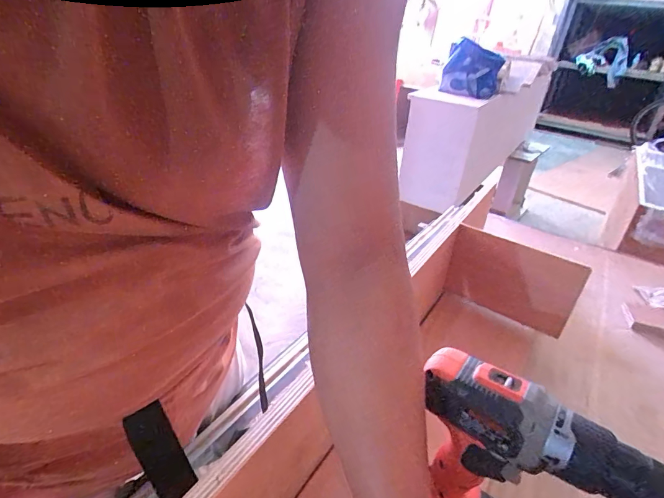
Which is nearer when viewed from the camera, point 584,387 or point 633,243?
point 584,387

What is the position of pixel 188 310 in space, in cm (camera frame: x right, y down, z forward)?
(-9.6, 4.1, 26.0)

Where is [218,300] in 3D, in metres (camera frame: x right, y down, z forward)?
(-0.083, 0.038, 0.286)

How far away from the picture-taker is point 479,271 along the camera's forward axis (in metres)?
0.75

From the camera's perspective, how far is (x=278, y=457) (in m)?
0.46

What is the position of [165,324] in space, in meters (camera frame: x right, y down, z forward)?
(-0.106, 0.048, 0.248)

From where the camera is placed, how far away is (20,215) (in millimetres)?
175

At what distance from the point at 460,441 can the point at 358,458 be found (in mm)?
117

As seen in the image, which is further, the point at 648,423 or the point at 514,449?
the point at 648,423

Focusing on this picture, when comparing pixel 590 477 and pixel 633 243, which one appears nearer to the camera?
pixel 590 477

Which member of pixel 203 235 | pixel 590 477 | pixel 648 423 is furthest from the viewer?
pixel 648 423

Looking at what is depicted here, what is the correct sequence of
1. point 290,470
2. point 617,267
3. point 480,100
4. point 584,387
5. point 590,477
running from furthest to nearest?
point 480,100 → point 617,267 → point 584,387 → point 290,470 → point 590,477

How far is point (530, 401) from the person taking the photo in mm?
296

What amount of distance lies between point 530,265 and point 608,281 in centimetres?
35.6

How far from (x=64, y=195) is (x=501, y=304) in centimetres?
71.4

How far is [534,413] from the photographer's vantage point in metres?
0.29

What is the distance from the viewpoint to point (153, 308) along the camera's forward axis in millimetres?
238

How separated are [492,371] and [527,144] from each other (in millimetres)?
2173

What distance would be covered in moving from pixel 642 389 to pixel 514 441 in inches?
20.16

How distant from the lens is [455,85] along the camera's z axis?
145.1 centimetres

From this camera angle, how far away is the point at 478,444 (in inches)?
12.97

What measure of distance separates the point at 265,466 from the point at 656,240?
1567 mm

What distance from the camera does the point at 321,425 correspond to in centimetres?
46.9
